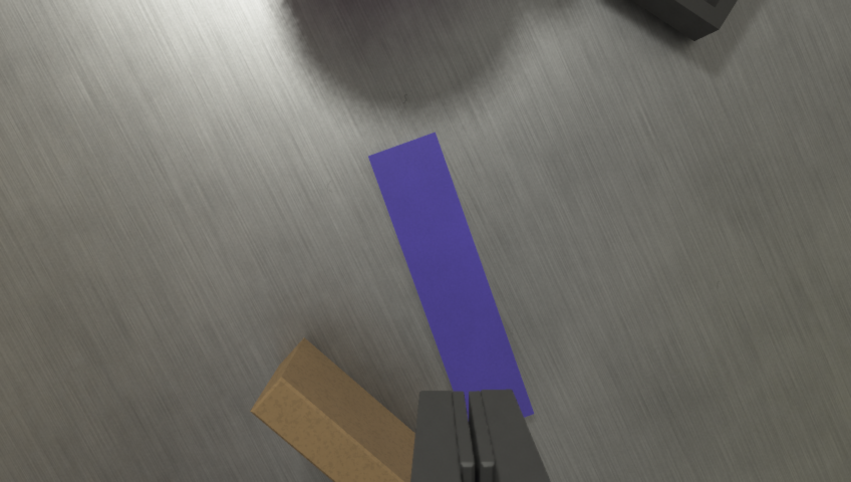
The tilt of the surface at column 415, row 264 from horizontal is 0°.
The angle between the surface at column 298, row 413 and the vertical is 90°.
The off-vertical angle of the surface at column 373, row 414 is 0°.
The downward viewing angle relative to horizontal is 84°.
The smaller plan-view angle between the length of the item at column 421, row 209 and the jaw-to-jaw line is 71°.
